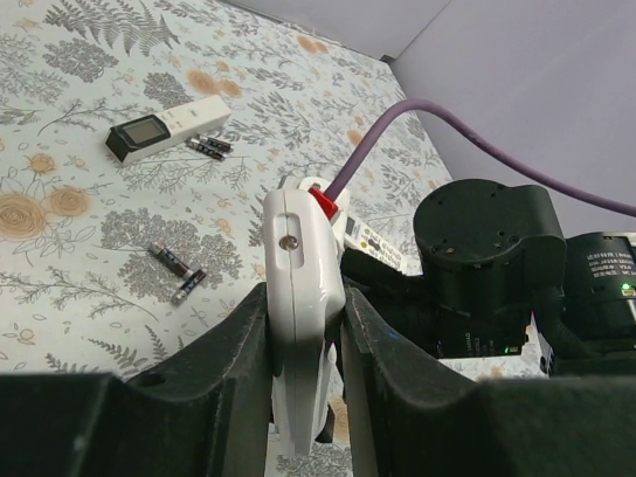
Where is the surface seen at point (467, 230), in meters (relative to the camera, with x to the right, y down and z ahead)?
(0.073, -0.004, 0.225)

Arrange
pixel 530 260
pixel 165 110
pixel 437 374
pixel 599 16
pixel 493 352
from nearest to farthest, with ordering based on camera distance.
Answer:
pixel 437 374
pixel 530 260
pixel 493 352
pixel 165 110
pixel 599 16

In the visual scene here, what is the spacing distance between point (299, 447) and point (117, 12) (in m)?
0.53

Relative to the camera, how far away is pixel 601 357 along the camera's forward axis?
0.24 metres

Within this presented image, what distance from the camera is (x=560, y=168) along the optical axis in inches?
30.99

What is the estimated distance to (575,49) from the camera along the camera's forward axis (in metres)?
0.77

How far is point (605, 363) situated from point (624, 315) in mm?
28

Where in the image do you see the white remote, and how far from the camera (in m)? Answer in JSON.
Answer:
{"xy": [296, 264], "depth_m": 0.117}

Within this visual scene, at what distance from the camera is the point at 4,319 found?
11.72 inches

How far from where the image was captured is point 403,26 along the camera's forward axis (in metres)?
0.93

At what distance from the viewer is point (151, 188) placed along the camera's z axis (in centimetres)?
42.6

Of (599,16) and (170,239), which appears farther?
(599,16)

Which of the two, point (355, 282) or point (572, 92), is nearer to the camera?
point (355, 282)

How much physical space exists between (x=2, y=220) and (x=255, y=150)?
0.939ft

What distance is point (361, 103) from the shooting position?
2.598 feet

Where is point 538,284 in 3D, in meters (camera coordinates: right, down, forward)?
(0.117, 0.024, 0.243)

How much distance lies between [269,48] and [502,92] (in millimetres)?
445

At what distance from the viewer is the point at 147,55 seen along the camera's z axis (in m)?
0.52
